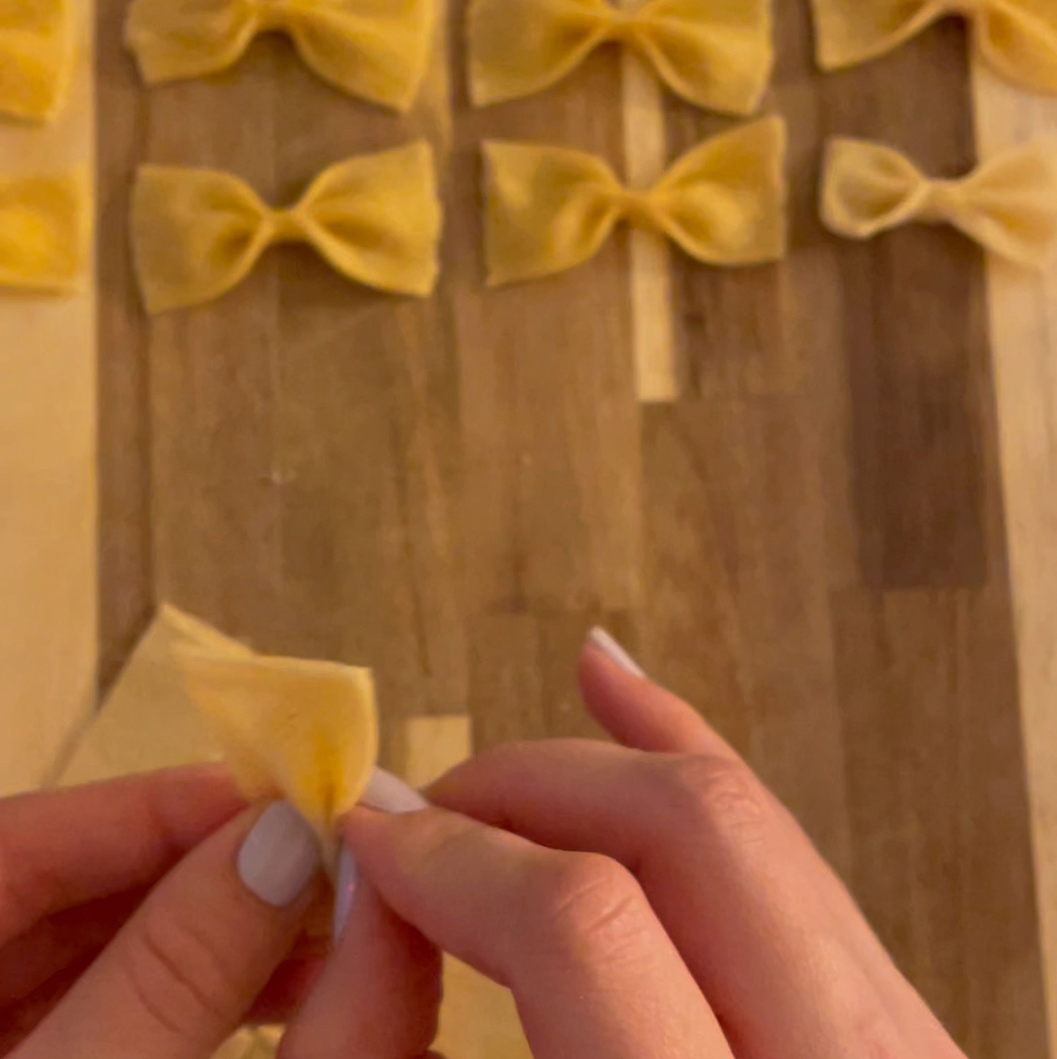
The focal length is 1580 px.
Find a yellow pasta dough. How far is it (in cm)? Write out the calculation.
Pixel: (326, 217)
Edge pixels: (133, 238), (438, 213)
Apparent size = √((438 - 133)² + (238 - 213)²) = 306 px
Real size ≈ 4.9 cm
Depth = focal length × real size / apparent size = 1580 × 4.9 / 306 = 25.3 cm
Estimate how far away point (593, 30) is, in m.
0.256
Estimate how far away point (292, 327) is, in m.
0.252
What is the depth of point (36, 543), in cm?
24.6
